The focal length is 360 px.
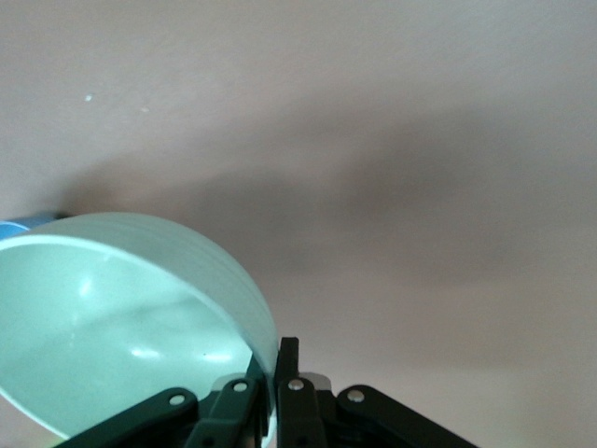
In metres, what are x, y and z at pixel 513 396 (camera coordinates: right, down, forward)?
(0.188, 0.151, 0.316)

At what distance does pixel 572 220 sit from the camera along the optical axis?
0.24 metres

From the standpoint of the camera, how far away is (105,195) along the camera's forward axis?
1.173ft

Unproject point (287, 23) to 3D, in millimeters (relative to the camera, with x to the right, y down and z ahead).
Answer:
(-9, -136, 242)

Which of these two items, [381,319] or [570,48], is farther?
[381,319]

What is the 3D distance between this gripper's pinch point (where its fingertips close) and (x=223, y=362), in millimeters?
43

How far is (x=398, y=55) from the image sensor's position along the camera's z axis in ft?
0.76

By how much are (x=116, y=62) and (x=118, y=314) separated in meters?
0.21

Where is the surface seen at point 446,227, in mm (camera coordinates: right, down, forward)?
(109, 1, 270)

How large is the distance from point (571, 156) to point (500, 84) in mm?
65

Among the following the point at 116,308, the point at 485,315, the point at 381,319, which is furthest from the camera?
the point at 381,319

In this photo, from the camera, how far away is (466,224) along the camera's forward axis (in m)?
0.27

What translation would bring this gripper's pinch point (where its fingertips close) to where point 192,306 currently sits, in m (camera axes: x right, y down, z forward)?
(-0.047, -0.016, 0.029)

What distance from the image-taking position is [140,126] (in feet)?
1.02

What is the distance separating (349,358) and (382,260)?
0.12m

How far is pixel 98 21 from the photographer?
0.28 meters

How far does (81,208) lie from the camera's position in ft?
1.23

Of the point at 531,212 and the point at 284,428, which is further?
the point at 531,212

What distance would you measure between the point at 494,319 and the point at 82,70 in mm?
402

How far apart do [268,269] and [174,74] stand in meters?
0.18

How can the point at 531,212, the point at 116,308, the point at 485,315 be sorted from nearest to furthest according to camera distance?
the point at 116,308 < the point at 531,212 < the point at 485,315

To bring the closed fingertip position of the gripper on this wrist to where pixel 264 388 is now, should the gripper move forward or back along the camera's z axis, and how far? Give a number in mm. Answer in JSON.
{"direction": "back", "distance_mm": 36}

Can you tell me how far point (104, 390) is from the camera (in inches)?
7.06

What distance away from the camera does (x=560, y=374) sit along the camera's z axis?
29.4 cm

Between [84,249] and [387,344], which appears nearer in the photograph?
[84,249]

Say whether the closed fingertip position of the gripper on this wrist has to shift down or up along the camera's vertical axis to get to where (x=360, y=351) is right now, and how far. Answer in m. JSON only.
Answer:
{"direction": "down", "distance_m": 0.061}

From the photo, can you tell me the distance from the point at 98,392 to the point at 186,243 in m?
0.11
